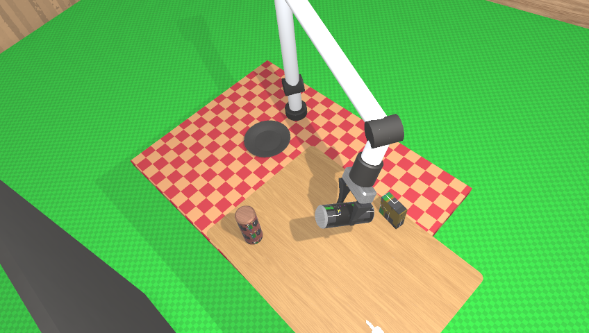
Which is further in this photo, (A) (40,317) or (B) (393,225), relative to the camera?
(B) (393,225)

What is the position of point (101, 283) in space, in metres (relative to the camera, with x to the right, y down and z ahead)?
(-0.549, 0.333, 1.161)

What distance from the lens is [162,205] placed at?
6.943 feet

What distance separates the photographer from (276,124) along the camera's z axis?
4.416 feet

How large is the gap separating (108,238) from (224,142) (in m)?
1.08

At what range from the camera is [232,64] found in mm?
2685

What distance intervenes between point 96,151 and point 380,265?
1.92 meters

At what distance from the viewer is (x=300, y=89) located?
126.0 centimetres

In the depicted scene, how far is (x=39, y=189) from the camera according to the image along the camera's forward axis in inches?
88.21

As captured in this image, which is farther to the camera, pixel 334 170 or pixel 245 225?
pixel 334 170

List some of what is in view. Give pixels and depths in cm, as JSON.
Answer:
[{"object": "box", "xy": [392, 210], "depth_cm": 106.5}, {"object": "can", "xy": [339, 215], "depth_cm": 90.6}, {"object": "plate", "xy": [267, 139], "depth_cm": 132.7}]

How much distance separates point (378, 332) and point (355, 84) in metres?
0.58

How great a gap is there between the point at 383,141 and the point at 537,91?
6.592ft

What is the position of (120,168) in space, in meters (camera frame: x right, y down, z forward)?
(-0.972, 0.010, 2.277)

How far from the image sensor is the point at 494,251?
1.83 meters

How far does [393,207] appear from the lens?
105.7 cm

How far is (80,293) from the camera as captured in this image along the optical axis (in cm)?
87.0

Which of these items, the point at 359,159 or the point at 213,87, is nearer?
the point at 359,159
